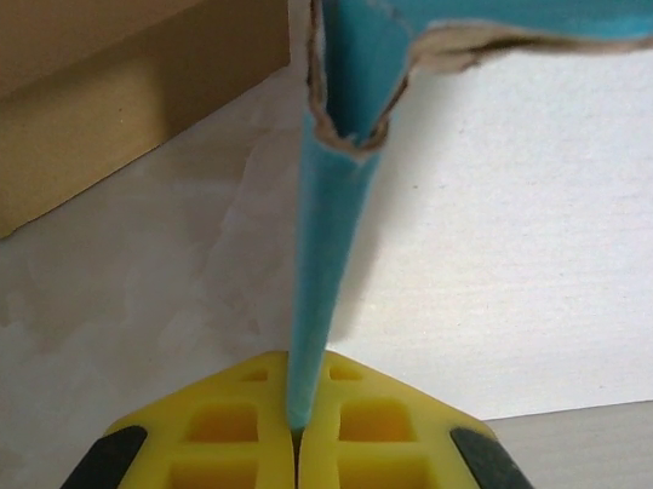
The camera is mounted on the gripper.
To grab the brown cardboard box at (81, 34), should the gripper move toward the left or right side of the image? Left.
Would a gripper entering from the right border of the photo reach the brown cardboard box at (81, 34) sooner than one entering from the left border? No.
